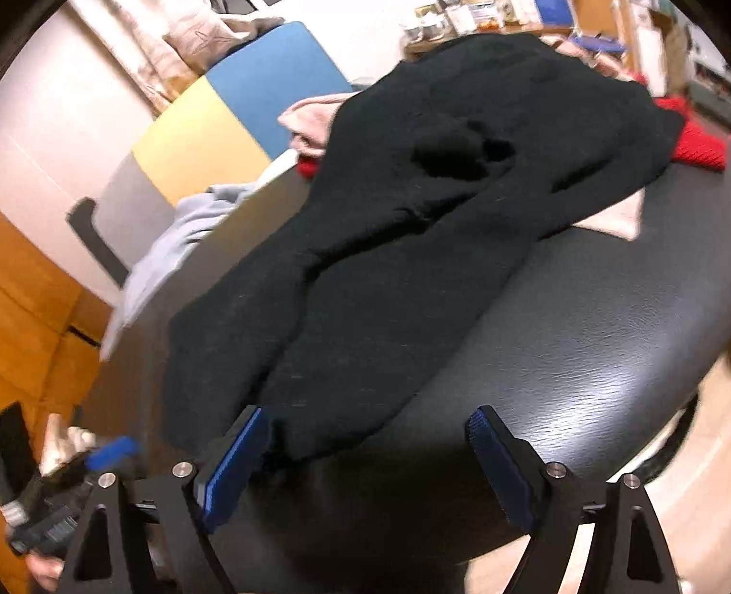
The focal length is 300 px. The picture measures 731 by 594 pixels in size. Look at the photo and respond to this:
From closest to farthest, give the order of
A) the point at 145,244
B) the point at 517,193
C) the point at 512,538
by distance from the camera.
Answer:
the point at 512,538
the point at 517,193
the point at 145,244

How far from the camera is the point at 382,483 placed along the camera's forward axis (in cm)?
14.1

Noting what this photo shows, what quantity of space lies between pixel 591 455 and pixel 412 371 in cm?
11.4

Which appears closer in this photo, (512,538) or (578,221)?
(512,538)

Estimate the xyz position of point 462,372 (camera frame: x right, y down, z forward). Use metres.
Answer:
(0.055, 0.042, 0.157)

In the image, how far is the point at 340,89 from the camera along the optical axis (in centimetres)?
77.0

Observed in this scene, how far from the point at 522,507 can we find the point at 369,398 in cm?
11.9

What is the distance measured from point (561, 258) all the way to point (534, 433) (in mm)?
112

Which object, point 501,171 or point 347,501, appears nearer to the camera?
point 347,501

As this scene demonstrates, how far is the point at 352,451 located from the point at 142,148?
1.158 m

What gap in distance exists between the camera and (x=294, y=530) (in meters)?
0.143

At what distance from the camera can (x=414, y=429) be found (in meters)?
0.151

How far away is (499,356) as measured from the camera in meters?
0.151

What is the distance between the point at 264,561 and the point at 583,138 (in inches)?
15.46

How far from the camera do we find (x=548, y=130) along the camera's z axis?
175 millimetres

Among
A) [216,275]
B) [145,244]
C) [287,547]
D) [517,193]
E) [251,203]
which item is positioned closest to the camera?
[287,547]

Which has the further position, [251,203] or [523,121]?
[251,203]

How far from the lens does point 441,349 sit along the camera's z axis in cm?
16.8

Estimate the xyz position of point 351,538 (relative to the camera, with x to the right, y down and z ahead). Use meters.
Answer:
(-0.008, 0.137, 0.127)

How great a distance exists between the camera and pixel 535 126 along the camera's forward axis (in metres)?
0.180

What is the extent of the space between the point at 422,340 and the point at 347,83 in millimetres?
928

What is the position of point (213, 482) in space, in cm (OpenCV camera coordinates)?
(-4.3, 5.0, 6.2)

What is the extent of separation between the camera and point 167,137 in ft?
2.403
